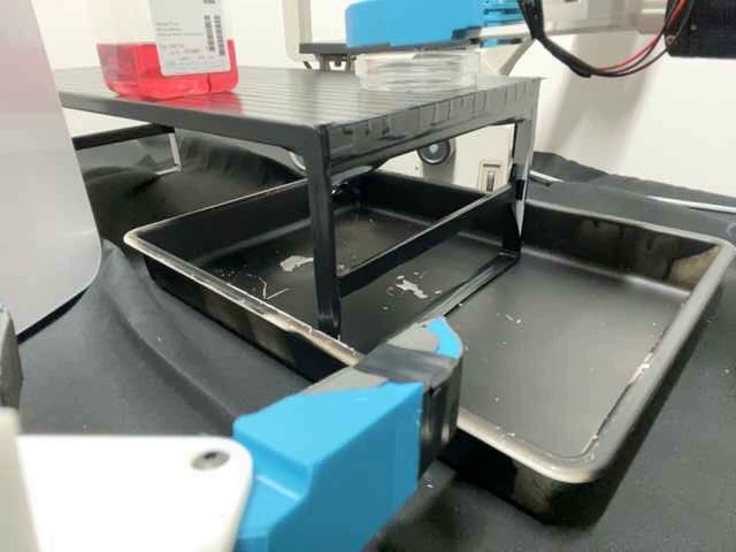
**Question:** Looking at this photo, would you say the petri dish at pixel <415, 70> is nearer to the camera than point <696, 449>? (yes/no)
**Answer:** No.

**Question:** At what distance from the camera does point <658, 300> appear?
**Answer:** Around 14.3 in.

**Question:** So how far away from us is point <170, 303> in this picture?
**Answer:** 15.1 in, roughly.

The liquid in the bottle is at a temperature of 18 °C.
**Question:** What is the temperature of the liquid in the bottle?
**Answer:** The liquid in the bottle is at 18 °C.

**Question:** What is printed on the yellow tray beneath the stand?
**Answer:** The tray is black, not yellow.

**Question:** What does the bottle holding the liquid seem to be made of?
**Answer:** Clear plastic

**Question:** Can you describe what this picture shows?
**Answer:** A robot workspace with blue grippers, where a black slatted stand holding a bottle of red liquid and a clear round dish sits partly in a black tray on dark cloth.

